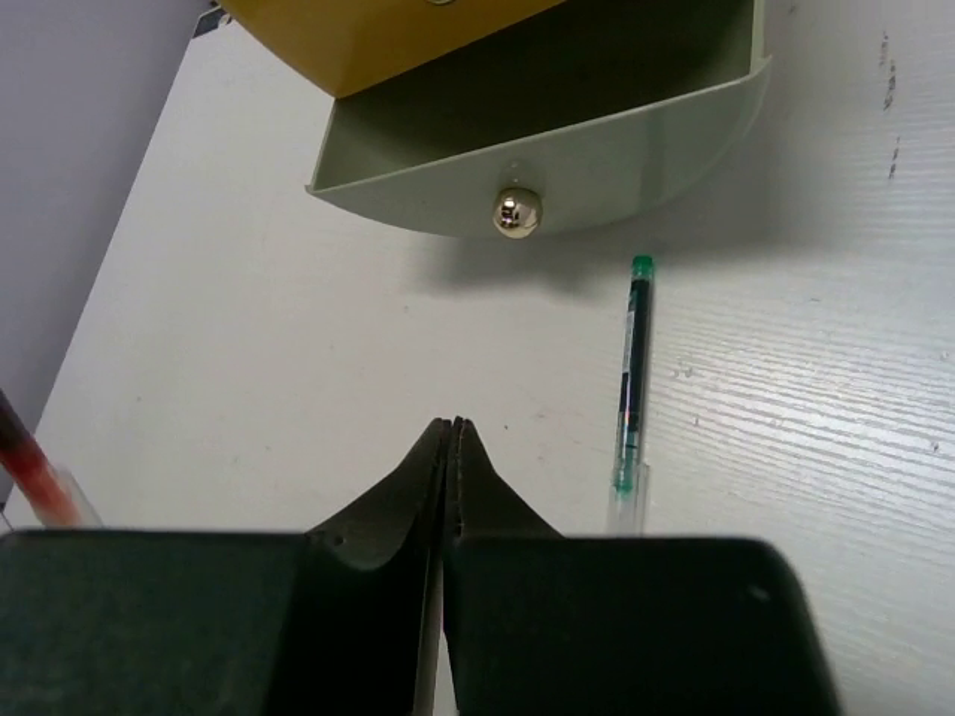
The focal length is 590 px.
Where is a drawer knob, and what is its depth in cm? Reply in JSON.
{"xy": [518, 212], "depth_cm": 25.8}
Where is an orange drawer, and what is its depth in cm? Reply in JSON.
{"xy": [346, 45], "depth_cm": 26.9}
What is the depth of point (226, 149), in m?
0.616
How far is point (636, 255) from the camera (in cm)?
28.8
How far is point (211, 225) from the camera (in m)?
0.586
